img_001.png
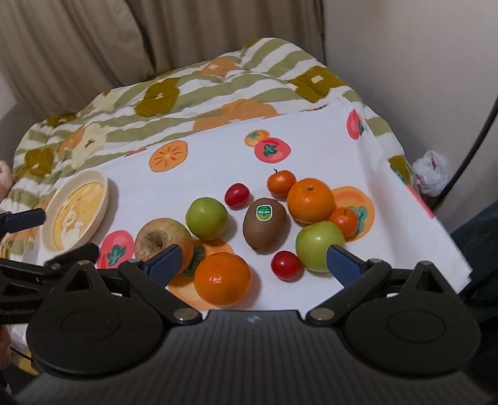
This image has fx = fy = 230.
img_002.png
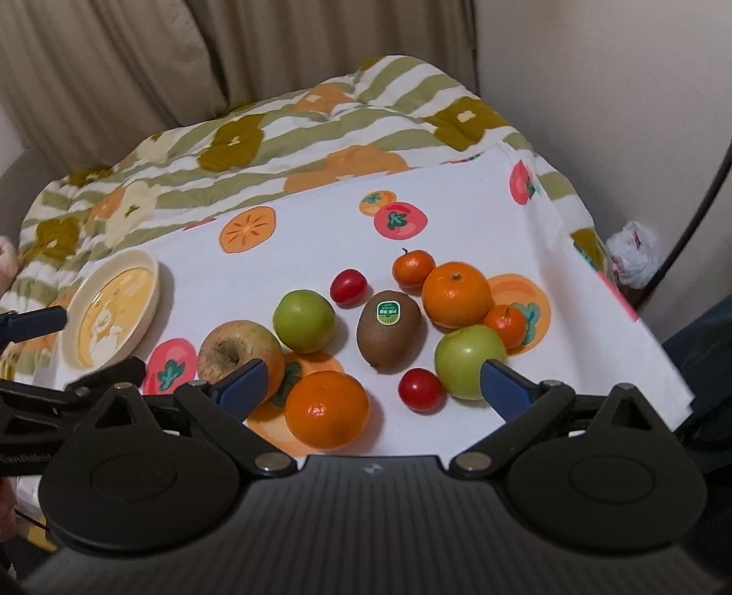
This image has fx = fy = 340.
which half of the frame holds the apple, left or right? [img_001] left
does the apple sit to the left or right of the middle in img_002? left
